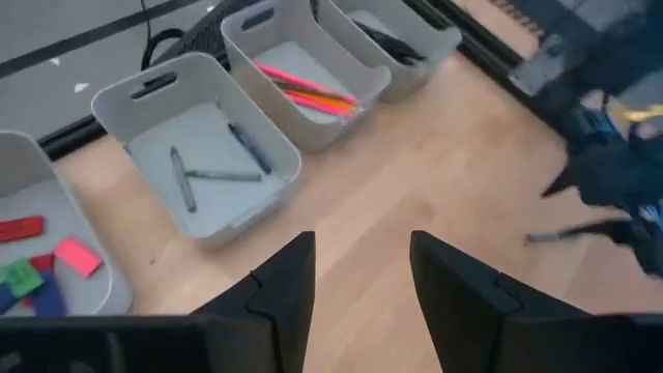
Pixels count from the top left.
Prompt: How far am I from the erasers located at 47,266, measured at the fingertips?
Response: roughly 37.0 centimeters

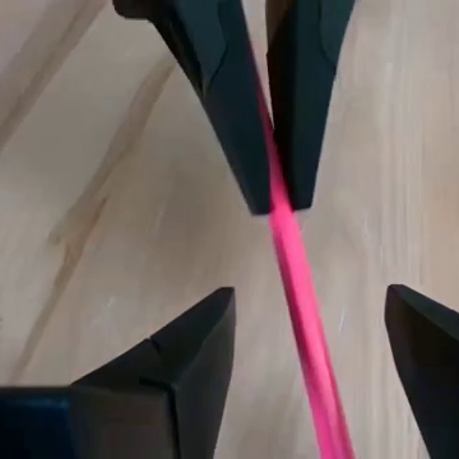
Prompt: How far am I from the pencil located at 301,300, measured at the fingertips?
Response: roughly 1.5 centimeters

